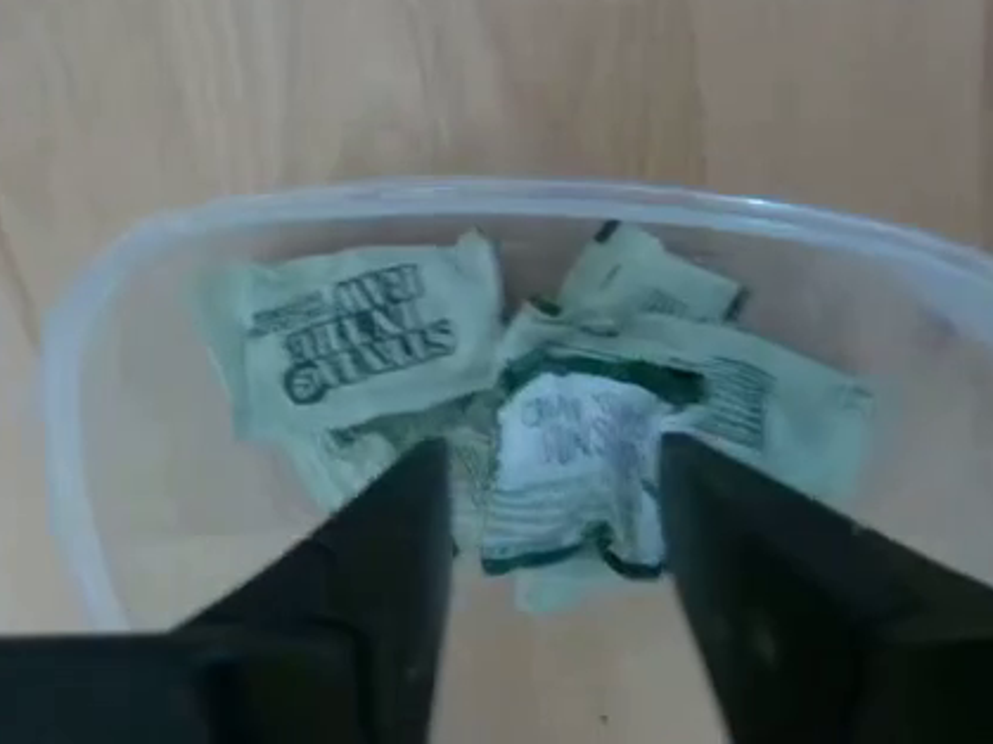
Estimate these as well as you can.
The distance separating the pale green rectangular paper sachet seen at <354, 332> from the fingertips is 4 cm.
